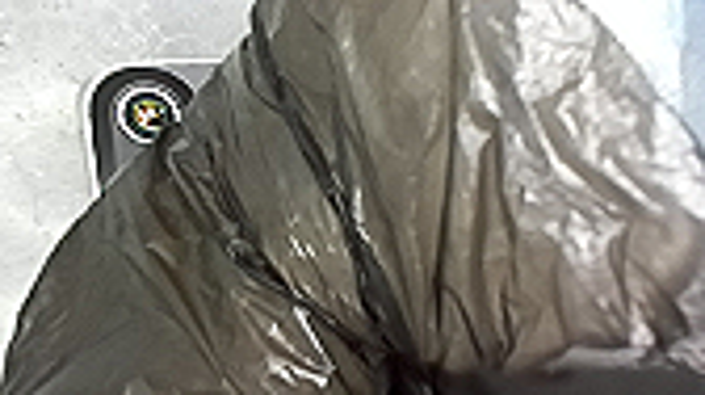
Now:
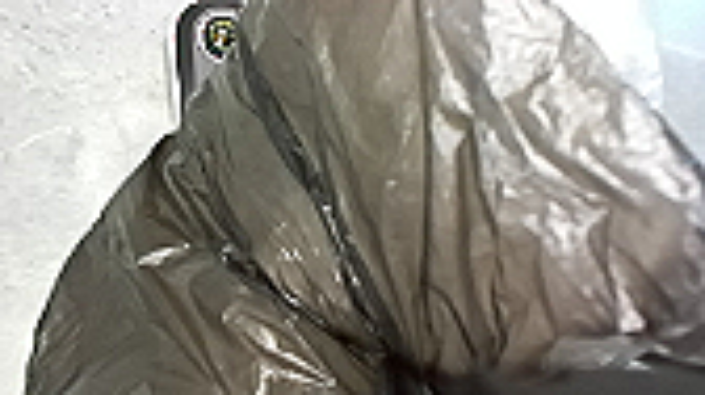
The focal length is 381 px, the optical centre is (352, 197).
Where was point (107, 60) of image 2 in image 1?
[4, 98]
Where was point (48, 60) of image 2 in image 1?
out of view
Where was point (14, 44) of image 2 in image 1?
out of view
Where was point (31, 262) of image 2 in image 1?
out of view
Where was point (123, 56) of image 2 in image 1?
[25, 93]
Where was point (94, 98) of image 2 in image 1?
out of view
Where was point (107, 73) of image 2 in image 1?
[5, 112]
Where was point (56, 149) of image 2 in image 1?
out of view
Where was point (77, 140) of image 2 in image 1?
out of view
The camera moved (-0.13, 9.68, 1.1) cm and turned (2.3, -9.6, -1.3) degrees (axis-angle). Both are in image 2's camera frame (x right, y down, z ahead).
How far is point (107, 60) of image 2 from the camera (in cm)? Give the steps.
In image 1: (4, 98)
Lens distortion: small
Without the rotation = (4, 98) rotated by (-2.3, 9.6, 1.3) degrees = (111, 119)
Shift in y = 119 − 60 = 59 px
Pixels from centre = 119 − 197 = -78 px
Depth = (focal length × move down − pixels from centre × move ahead) / shift = (381 × 9.68 − (-78) × 1.1) / 59 = (3688.08 − (-85.8)) / 59 = 3773.88 / 59 = 64.0 cm
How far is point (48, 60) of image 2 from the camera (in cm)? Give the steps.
In image 1: out of view, so can't triangulate
Estimated depth ≈ 61.6 cm
